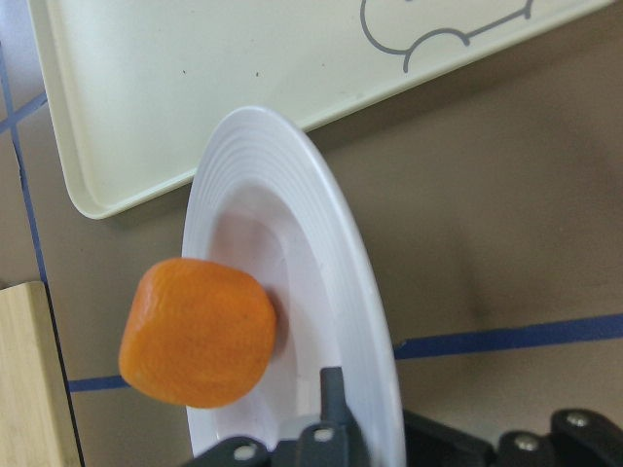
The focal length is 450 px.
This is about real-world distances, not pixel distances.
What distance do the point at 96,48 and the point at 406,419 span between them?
0.34 metres

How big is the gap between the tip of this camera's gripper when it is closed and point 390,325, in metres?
0.08

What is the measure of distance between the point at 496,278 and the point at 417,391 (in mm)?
71

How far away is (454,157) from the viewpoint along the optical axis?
0.21 meters

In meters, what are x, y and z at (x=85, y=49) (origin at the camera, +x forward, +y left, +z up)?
(0.337, 0.171, 0.138)

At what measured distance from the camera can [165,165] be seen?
303mm

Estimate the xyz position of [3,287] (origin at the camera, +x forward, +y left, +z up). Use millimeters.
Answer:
(425, 293, -51)

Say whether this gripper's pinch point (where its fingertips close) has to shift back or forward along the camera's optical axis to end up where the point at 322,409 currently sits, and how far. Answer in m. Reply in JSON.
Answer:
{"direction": "back", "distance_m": 0.031}

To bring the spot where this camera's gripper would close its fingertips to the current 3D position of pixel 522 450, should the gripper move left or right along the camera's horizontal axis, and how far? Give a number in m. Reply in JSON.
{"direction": "right", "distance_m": 0.036}

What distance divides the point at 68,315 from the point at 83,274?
4.3cm

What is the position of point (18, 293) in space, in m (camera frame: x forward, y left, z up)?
(0.395, 0.259, -0.052)

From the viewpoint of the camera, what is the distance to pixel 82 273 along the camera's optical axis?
14.28 inches

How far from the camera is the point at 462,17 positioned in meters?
0.20

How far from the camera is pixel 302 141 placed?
148 mm

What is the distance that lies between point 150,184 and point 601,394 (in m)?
0.28

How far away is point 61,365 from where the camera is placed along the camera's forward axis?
1.279ft

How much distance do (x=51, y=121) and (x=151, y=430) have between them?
259mm

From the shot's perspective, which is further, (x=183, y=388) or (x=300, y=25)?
(x=300, y=25)

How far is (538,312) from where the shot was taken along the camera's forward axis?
200mm

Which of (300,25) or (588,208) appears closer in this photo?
(588,208)

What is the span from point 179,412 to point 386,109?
0.809 feet

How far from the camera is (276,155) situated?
16.3 centimetres

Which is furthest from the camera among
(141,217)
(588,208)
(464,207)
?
(141,217)

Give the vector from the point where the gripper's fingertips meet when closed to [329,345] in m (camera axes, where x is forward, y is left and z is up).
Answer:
(0.022, 0.005, 0.013)

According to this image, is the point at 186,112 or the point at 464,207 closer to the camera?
the point at 464,207

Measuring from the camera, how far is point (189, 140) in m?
0.29

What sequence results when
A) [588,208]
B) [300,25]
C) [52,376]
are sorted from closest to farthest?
[588,208]
[300,25]
[52,376]
